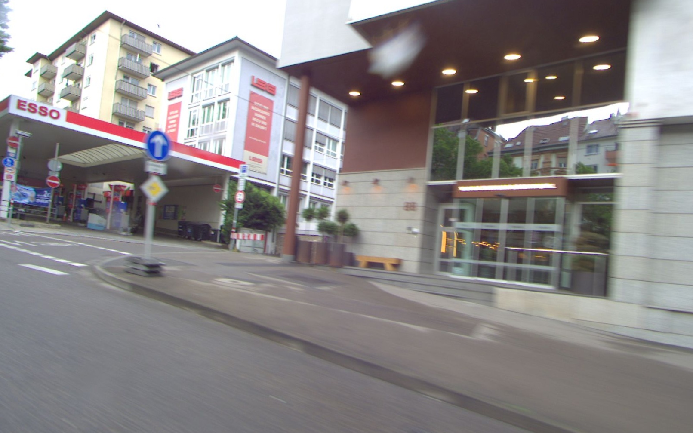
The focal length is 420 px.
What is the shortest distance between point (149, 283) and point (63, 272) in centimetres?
249

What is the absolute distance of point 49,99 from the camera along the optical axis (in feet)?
217

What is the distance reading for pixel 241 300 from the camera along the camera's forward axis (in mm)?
7193

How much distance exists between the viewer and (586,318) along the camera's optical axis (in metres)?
9.09

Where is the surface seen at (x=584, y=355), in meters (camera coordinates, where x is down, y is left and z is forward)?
(2.04, -3.62, 6.41)

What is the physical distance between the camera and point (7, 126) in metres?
25.1

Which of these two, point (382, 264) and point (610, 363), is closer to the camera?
point (610, 363)

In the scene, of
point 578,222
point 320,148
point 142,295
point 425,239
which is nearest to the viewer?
point 142,295

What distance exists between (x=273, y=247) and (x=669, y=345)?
33417 millimetres

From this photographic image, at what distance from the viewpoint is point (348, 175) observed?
17341 mm

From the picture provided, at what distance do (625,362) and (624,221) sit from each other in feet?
12.1

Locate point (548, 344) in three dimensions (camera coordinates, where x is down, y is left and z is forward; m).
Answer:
(2.04, -3.35, 6.98)

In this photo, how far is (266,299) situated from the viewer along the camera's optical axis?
7629mm

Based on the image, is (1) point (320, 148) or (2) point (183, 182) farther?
(1) point (320, 148)

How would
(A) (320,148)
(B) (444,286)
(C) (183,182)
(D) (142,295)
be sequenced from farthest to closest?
1. (A) (320,148)
2. (C) (183,182)
3. (B) (444,286)
4. (D) (142,295)

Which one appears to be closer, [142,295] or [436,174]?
[142,295]

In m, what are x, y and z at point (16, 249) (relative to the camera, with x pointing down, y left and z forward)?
(0.90, 9.33, 11.82)

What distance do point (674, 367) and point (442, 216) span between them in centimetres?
973

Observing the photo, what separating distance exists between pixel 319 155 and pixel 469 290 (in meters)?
34.6

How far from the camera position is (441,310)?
881 cm

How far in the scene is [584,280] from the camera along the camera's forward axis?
31.8ft

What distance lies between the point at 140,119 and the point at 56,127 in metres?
32.6

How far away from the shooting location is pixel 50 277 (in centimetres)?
825
